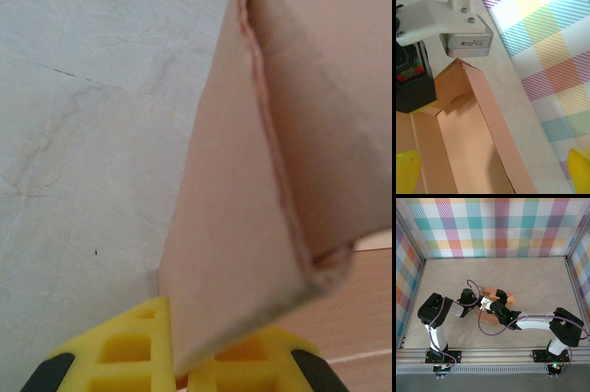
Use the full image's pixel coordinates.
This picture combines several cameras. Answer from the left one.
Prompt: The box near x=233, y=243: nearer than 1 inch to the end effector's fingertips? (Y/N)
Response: N

